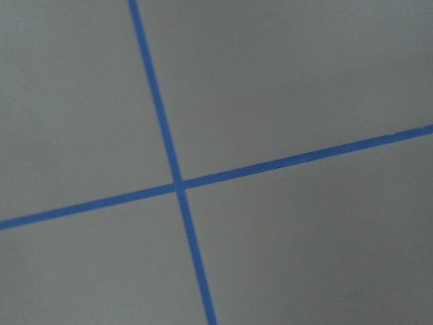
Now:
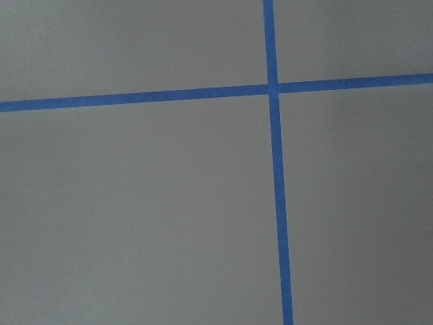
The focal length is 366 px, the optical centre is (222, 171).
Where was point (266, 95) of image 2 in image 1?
[174, 193]
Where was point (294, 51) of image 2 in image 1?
[192, 150]
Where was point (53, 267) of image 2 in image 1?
out of view
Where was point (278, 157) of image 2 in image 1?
[194, 246]
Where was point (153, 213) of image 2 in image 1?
[89, 314]
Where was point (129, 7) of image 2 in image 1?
[43, 135]
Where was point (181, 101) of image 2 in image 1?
[99, 210]
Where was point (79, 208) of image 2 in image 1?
[23, 320]
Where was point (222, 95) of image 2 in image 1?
[135, 199]
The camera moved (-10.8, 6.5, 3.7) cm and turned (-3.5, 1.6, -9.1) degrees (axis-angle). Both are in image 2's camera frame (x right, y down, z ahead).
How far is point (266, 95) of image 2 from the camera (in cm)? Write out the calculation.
Same point in image 1: (174, 193)
Lens distortion: small
With the camera's turn undone = (174, 193) rotated by (3.5, -1.6, 9.1) degrees = (163, 162)
Parallax in x = 163 - 266 = -103 px
Pixels from centre = 163 - 222 = -59 px
Depth = (focal length * move right - pixels from centre * move ahead) / parallax = (366 * (-10.8) - (-59) * 3.7) / (-103) = (-3952.8 - (-218.3)) / (-103) = -3734.5 / (-103) = 36.3 cm
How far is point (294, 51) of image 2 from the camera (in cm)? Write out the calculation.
Same point in image 1: (192, 150)
Lens distortion: small
With the camera's turn undone = (192, 150) rotated by (3.5, -1.6, 9.1) degrees = (187, 122)
Parallax in x = 187 - 294 = -107 px
Pixels from centre = 187 - 222 = -35 px
Depth = (focal length * move right - pixels from centre * move ahead) / parallax = (366 * (-10.8) - (-35) * 3.7) / (-107) = (-3952.8 - (-129.5)) / (-107) = -3823.3 / (-107) = 35.7 cm
